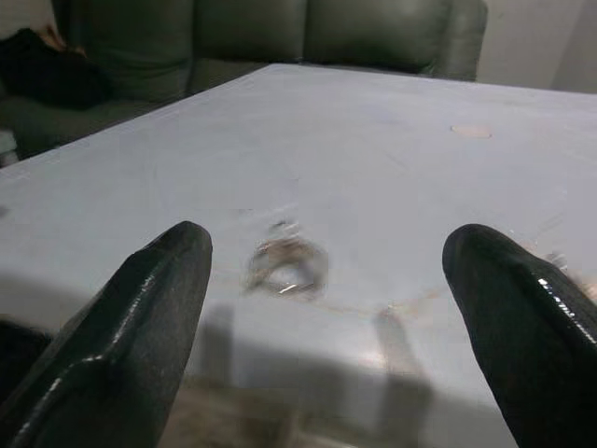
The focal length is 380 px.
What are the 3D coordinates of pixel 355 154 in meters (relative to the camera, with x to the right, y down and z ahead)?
(0.056, -0.063, 0.370)

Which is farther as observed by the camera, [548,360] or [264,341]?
[264,341]

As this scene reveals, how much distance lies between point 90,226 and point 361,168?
218 millimetres

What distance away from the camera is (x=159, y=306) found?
2.66 inches

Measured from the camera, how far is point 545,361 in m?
0.064

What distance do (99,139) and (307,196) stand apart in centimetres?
21.6

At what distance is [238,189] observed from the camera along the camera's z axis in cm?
28.8

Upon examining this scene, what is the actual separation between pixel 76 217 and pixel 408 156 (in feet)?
0.945

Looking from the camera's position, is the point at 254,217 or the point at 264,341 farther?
the point at 254,217

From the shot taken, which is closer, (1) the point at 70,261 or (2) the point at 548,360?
(2) the point at 548,360

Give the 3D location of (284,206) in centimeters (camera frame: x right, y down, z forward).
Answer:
(-1.0, -0.9, 26.7)

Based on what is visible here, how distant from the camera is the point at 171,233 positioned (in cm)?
9.1

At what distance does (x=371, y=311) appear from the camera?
0.181 m

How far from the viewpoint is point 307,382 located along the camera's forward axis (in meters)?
0.169

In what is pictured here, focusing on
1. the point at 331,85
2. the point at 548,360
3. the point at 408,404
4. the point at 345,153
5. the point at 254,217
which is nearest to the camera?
the point at 548,360

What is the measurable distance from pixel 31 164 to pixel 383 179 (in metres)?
0.288

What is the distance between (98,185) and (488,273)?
272mm

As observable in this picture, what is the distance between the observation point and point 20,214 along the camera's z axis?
0.240m

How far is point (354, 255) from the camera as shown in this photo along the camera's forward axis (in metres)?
0.220

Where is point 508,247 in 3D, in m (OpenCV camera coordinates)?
(0.045, 0.006, 0.080)

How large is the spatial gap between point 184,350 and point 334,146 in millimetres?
328

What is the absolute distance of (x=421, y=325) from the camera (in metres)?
0.175

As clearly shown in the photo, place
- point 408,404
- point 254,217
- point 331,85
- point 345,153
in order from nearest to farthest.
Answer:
point 408,404 < point 254,217 < point 345,153 < point 331,85
